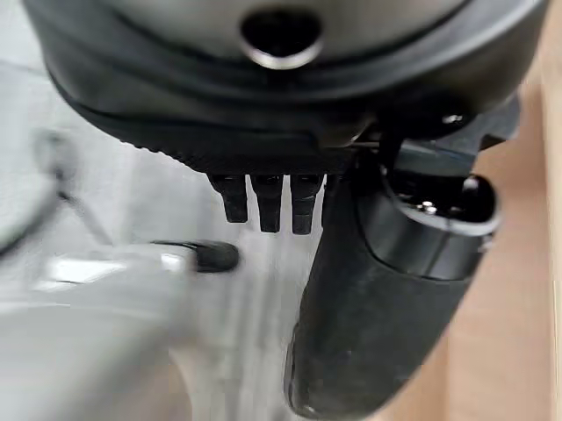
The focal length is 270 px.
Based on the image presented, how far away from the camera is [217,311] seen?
0.54 m

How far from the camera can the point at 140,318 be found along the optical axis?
0.600ft

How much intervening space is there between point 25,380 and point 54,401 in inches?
0.68

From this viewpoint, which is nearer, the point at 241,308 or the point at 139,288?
the point at 139,288

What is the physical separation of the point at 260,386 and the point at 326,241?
601 millimetres

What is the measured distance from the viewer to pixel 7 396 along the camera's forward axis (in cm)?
10.6

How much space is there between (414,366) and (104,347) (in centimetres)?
16.4

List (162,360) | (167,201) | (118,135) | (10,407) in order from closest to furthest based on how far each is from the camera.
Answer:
(118,135)
(10,407)
(162,360)
(167,201)

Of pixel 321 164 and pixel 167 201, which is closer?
pixel 321 164

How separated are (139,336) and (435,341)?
0.18 m

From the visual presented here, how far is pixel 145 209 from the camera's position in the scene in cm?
50.7

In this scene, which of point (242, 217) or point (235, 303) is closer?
point (242, 217)

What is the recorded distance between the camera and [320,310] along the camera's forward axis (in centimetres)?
6.5

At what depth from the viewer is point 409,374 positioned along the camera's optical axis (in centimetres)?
6.6

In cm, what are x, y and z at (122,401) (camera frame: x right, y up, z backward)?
(-9.0, -9.5, -14.0)

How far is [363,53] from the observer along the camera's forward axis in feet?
0.14

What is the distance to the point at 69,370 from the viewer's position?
0.13 meters

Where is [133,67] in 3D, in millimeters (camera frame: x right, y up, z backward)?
(-26, 25, -43)

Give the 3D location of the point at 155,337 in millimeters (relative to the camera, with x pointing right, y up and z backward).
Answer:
(-93, -79, -180)

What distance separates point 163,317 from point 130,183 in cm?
39.8

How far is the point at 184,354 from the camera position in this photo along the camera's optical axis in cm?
20.4

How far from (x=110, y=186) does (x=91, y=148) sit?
0.07 metres

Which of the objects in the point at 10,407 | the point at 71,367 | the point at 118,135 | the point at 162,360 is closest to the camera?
the point at 118,135
